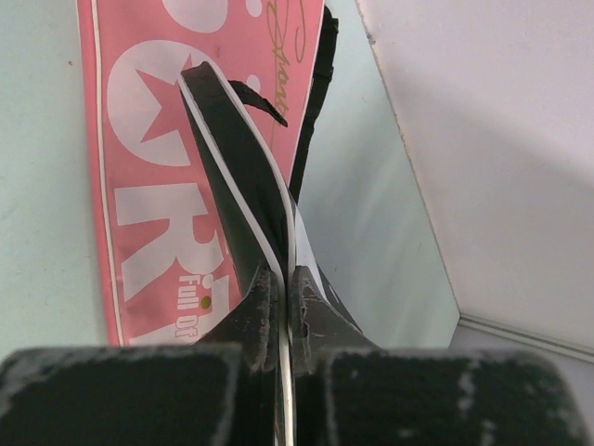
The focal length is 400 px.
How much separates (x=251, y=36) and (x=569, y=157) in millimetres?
463

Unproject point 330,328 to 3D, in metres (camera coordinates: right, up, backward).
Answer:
(0.007, -0.023, -0.086)

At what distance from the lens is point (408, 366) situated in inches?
1.30

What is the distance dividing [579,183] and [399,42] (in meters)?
0.33

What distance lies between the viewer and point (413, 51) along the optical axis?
1.764 ft

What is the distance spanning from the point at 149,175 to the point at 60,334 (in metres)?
0.13

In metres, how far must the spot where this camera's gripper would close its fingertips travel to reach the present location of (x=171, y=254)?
0.20

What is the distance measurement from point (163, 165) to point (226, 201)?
169 millimetres

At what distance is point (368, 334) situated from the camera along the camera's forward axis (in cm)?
64.7

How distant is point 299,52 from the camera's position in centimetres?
39.2

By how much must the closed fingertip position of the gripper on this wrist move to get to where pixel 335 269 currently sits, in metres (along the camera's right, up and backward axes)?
(0.056, -0.046, -0.399)

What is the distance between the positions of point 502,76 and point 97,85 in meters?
0.47

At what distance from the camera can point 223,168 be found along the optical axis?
151 mm

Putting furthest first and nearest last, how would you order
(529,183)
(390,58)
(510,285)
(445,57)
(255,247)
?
(510,285) > (529,183) > (390,58) > (445,57) > (255,247)

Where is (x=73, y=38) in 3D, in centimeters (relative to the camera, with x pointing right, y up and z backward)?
(-14.8, 12.2, -26.1)

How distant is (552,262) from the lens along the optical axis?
72.8 centimetres

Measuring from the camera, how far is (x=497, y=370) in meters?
0.03

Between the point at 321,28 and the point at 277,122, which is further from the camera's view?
the point at 321,28

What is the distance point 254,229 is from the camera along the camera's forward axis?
0.463 ft

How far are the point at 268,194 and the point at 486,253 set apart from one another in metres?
0.77

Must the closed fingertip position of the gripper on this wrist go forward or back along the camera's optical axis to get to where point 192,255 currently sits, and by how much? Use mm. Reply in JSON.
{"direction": "forward", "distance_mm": 183}

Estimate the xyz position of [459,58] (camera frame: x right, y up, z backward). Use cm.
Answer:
(21.0, 21.2, -51.3)

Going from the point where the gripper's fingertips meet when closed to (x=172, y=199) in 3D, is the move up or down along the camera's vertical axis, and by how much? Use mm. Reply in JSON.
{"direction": "up", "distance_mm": 36}

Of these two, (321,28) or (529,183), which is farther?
(529,183)

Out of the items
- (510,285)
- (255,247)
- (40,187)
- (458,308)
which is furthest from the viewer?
(458,308)

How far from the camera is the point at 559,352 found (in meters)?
0.94

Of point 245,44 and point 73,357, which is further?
point 245,44
